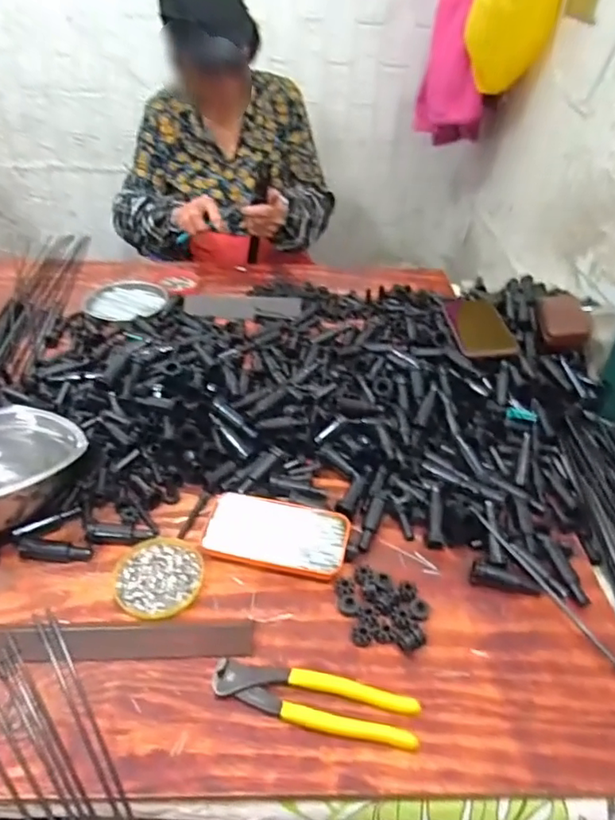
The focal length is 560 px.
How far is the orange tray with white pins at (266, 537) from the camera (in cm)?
57.4
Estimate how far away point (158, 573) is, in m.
0.538
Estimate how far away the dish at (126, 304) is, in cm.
96.3
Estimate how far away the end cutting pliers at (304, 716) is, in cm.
45.3
